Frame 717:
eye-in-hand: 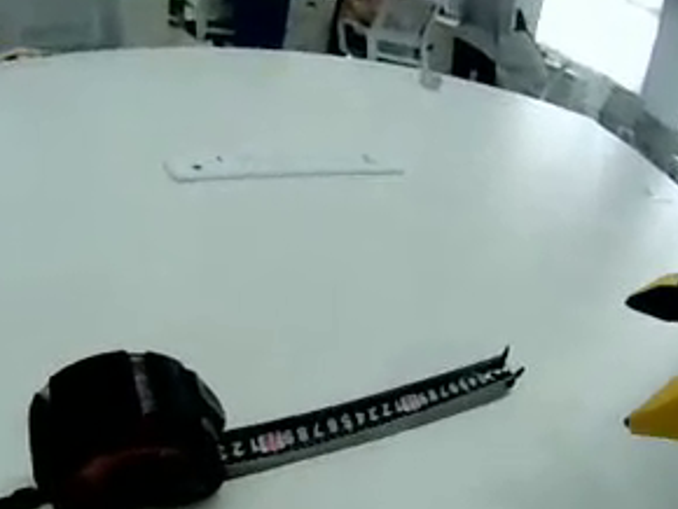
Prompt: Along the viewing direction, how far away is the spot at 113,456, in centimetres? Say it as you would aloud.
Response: Seventeen centimetres.

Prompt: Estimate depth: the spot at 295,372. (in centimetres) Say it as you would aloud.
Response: Thirty-one centimetres.

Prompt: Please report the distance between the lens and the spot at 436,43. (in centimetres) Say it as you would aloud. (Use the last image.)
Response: Three hundred sixty-four centimetres.

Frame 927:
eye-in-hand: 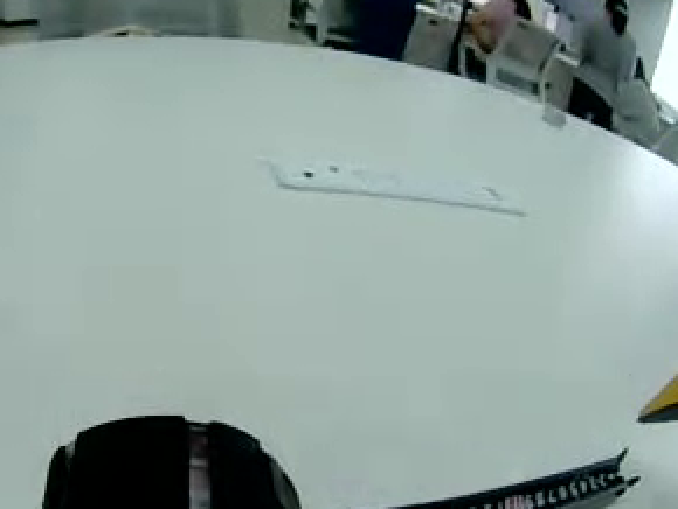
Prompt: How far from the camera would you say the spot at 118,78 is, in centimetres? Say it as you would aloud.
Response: Sixty-one centimetres.

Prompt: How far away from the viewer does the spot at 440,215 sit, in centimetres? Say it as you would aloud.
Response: Forty-seven centimetres.

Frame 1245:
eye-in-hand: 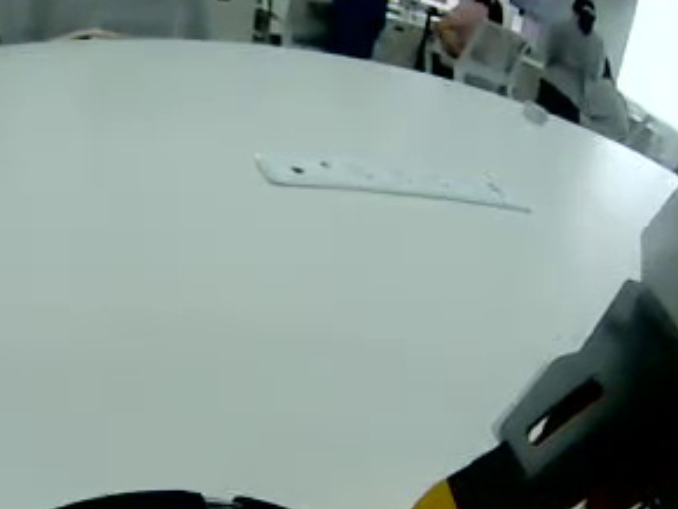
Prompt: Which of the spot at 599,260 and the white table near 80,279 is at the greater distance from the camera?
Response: The spot at 599,260.

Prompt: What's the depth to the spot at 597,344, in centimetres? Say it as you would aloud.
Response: Fourteen centimetres.

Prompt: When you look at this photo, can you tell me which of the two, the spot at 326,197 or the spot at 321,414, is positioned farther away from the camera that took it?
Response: The spot at 326,197.

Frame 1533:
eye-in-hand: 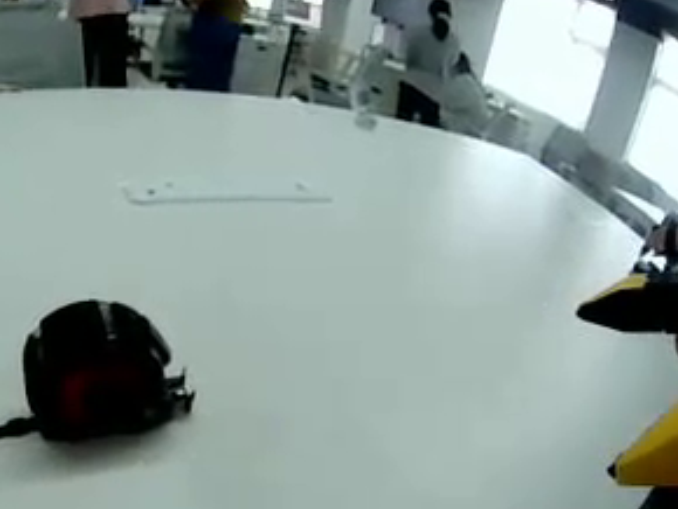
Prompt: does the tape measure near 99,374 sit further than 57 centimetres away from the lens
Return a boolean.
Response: False

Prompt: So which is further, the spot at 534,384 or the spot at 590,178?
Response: The spot at 590,178.

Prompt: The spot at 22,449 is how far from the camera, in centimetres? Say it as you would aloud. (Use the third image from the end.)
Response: Eighteen centimetres.

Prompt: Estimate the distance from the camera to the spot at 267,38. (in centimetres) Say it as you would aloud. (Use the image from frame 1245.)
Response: Three hundred nineteen centimetres.

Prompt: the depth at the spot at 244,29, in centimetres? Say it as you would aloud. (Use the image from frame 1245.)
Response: Two hundred ninety-one centimetres.

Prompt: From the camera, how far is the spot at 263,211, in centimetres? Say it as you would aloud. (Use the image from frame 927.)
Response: Forty centimetres.

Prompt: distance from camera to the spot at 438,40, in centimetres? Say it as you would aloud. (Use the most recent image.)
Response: Three hundred fifty-five centimetres.

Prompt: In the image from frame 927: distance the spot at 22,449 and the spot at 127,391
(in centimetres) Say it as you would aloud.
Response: Six centimetres.

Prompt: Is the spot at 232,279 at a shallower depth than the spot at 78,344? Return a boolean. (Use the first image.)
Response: False

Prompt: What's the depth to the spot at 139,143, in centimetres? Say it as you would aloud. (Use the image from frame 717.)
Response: Fifty-three centimetres.

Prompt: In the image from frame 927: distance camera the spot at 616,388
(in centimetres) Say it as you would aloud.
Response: Thirty-five centimetres.

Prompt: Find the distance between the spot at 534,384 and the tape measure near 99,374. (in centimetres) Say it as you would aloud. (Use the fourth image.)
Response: Forty-four centimetres.

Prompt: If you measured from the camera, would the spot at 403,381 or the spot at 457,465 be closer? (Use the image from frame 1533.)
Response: The spot at 457,465.

